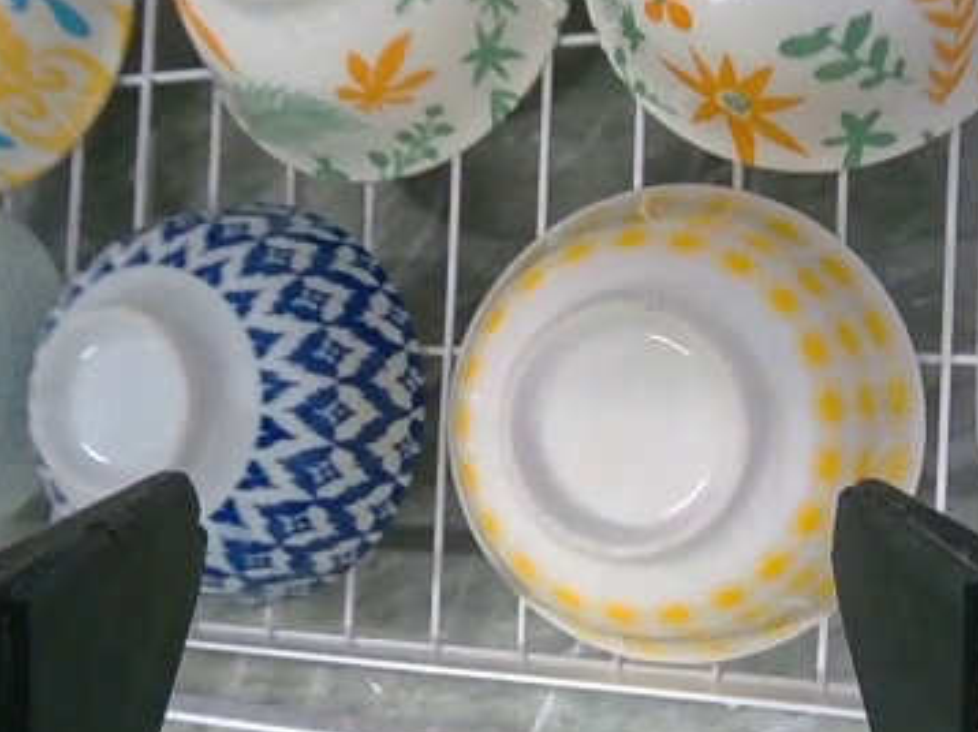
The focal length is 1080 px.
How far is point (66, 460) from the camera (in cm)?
26.9
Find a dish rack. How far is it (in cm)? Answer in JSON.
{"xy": [782, 678], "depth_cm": 31.0}
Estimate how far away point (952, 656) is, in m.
0.11
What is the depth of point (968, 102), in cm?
23.0
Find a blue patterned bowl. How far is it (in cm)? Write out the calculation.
Position in the image: (236, 348)
Edges: (62, 300), (410, 477)
Size in pixels = √((410 − 62)² + (477 − 300)²) = 390 px
True size ≈ 10.2 cm
Depth = focal length × true size ÷ size in pixels = 1080 × 10.2 ÷ 390 = 28.2 cm
